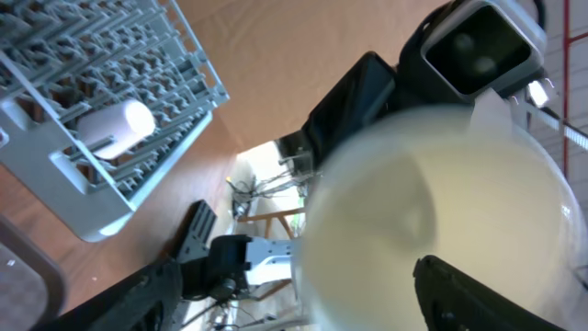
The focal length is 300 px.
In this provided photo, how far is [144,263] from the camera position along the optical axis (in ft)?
1.62

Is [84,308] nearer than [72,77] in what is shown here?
Yes

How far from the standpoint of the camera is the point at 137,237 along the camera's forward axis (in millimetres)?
498

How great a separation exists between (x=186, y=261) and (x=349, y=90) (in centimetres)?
47.0

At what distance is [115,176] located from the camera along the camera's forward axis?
0.48 metres

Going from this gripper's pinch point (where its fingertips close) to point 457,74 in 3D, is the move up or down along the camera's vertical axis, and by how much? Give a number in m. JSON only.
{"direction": "up", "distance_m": 0.086}

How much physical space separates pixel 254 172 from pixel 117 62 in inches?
94.08

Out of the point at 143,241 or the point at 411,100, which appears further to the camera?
the point at 143,241

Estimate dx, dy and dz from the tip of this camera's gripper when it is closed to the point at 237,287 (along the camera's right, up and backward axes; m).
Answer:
(-0.093, -0.159, -0.379)

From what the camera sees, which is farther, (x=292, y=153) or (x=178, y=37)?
(x=292, y=153)

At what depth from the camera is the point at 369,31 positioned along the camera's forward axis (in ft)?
2.59

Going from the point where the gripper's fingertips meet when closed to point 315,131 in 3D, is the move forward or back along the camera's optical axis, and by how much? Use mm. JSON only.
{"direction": "forward", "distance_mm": 71}

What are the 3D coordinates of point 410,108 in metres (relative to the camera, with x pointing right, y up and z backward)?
(0.068, 0.034, -0.177)

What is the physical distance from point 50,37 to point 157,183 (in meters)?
0.29

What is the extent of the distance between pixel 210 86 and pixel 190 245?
0.44m

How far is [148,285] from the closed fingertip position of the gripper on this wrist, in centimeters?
4.2

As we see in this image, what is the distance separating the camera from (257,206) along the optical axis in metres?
2.75

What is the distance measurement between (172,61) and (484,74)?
2.332 ft

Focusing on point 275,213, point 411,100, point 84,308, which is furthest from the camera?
point 275,213

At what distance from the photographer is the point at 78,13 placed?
19.88 inches

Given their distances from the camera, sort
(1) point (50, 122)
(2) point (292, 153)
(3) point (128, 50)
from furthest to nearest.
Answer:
(2) point (292, 153), (3) point (128, 50), (1) point (50, 122)

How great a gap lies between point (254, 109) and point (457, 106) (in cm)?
80.4

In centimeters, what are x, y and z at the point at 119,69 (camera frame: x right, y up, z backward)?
(-33.5, 18.3, -56.2)

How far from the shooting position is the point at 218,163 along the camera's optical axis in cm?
83.8

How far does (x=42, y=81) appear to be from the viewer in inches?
16.44

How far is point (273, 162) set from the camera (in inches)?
131.50

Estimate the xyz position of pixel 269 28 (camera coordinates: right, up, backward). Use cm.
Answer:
(-7.2, 37.0, -80.4)
